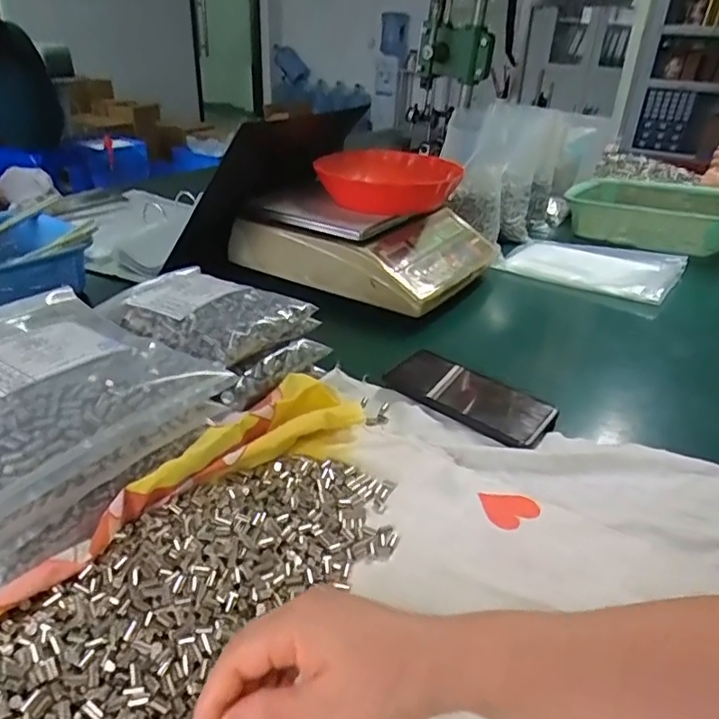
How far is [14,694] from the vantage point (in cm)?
29.1

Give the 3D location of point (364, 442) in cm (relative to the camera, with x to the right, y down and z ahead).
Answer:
(0.4, 7.3, 51.2)

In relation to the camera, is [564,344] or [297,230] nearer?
[297,230]

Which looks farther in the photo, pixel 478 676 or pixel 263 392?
pixel 263 392

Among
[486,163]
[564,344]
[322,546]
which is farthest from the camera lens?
[486,163]

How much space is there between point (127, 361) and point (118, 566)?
14.2 cm

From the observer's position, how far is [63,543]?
37.4 centimetres

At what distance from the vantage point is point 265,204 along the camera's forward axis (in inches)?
31.15

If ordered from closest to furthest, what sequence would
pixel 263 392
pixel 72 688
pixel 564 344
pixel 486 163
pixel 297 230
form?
pixel 72 688, pixel 263 392, pixel 297 230, pixel 564 344, pixel 486 163

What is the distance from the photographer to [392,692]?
0.255m

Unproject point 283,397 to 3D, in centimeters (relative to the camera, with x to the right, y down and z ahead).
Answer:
(-6.8, 3.4, 51.5)

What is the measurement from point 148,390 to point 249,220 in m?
0.462

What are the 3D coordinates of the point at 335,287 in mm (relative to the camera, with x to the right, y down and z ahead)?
(-32, -95, 765)

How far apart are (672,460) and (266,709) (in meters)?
0.405

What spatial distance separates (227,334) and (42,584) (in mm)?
229

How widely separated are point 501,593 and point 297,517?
5.96 inches

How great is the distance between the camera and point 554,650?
0.894 feet

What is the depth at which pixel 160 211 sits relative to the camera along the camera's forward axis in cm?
91.8

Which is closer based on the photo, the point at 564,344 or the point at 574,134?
the point at 564,344

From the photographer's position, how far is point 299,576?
1.251 ft

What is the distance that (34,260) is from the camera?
702mm

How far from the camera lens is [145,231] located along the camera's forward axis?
93.1 centimetres

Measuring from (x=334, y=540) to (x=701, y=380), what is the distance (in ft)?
1.631
